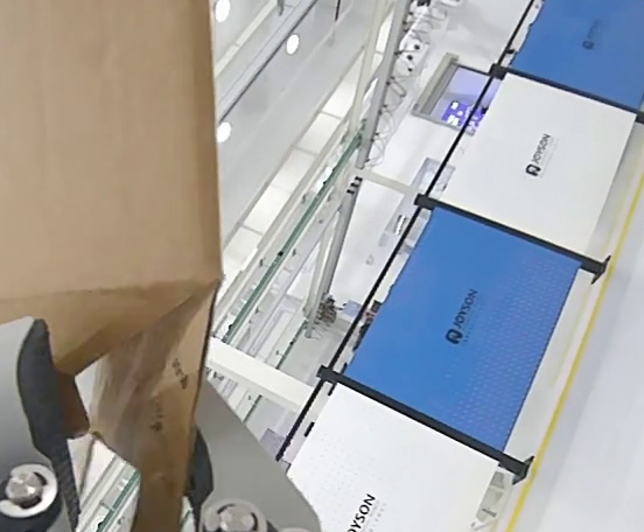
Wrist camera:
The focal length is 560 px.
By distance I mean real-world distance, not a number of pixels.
* **d(the spot at (630, 119), the spot at (498, 69)):** 91cm
* **proximity winner the spot at (498, 69) vs the spot at (595, 319):** The spot at (595, 319)
* **relative depth the spot at (240, 76) wrt the spot at (456, 355):** 250cm
